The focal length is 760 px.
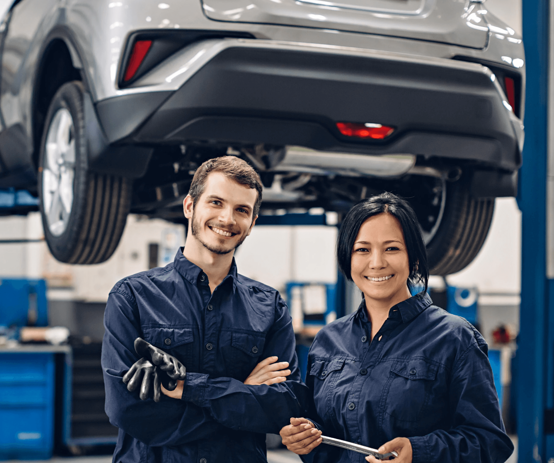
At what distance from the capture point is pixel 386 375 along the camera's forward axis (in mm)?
1370

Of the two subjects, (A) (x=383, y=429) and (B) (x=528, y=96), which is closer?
(A) (x=383, y=429)

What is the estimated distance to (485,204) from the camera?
289 cm

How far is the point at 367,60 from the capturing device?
88.5 inches

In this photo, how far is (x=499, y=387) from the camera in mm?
7215

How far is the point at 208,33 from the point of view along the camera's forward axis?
2184mm

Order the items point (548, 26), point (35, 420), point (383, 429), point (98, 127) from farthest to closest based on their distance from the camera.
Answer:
point (35, 420) → point (548, 26) → point (98, 127) → point (383, 429)

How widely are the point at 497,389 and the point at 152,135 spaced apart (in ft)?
19.5

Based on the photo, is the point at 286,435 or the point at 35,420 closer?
the point at 286,435

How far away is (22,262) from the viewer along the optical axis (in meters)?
6.76

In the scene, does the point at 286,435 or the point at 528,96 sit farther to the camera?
the point at 528,96

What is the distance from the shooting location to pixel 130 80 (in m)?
2.21

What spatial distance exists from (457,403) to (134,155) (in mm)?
1366

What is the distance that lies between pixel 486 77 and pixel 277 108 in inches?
28.0

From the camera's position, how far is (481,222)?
2.92m

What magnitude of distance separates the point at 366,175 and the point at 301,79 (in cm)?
48

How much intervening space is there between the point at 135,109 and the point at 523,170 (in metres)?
2.66

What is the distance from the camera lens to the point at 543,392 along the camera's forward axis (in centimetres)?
402

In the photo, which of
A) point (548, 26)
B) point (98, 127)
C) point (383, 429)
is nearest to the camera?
point (383, 429)

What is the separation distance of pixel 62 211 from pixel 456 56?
1406 mm

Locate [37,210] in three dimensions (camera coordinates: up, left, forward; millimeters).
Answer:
(92, 1057, 3362)

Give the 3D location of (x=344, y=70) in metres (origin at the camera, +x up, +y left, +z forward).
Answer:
(0.47, -0.20, 2.22)

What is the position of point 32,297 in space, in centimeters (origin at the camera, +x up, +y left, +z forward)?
(-54, 202, 630)
